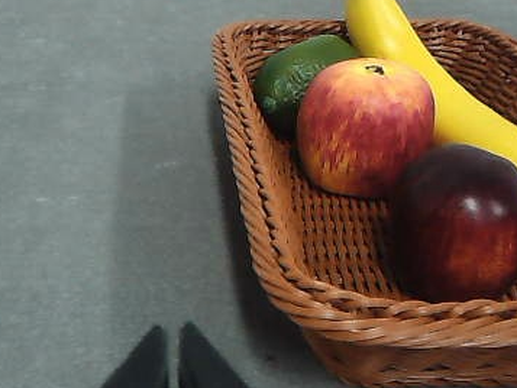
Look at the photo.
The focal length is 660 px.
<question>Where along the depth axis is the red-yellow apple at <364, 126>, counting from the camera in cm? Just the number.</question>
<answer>32</answer>
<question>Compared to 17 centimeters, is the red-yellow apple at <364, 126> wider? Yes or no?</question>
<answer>No</answer>
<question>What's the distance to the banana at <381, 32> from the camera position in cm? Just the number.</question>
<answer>40</answer>
